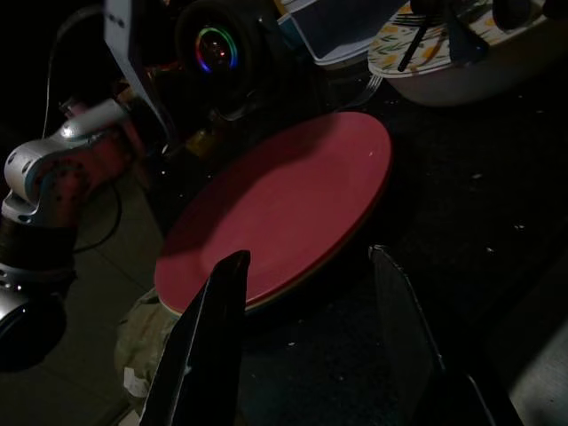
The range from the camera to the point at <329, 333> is 18.2 cm.
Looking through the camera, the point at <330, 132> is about 30.7 cm away.
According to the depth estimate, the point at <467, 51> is 19.9 cm from the camera.
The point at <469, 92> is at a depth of 23.3 cm.
